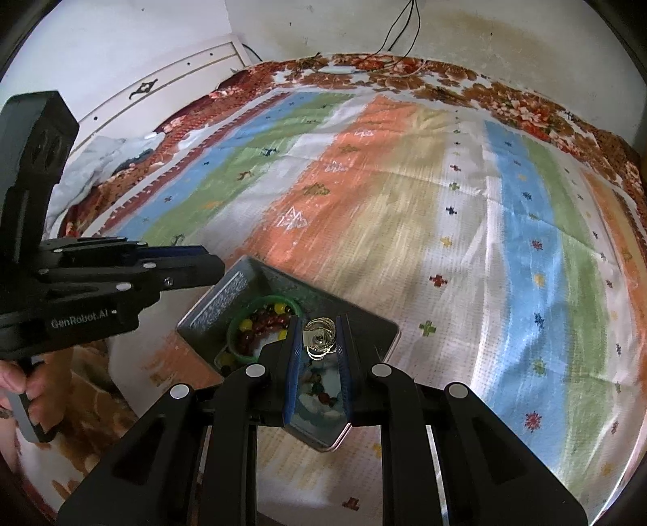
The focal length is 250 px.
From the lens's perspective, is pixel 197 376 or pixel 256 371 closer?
pixel 256 371

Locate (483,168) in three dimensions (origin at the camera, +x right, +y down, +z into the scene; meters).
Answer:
(0.284, -0.171, 0.349)

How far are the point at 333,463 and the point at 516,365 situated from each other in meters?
0.192

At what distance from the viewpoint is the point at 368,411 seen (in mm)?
66

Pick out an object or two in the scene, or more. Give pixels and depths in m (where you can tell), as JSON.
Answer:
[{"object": "shallow metal tray", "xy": [364, 320], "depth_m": 0.159}, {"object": "green bangle", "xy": [243, 356]}]

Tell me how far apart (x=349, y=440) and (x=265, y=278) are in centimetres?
15.3

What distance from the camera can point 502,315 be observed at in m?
0.205

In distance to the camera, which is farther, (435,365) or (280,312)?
(280,312)

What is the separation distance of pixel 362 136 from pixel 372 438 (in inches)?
19.17

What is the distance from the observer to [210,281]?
0.453ft

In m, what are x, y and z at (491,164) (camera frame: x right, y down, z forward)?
(0.315, -0.187, 0.355)

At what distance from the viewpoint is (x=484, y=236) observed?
0.882ft

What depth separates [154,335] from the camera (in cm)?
22.4

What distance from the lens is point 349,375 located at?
8.0 centimetres

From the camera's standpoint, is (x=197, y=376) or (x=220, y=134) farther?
(x=220, y=134)

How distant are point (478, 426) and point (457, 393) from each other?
0.047ft

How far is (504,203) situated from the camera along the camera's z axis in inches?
11.73

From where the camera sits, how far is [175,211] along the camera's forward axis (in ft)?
1.189
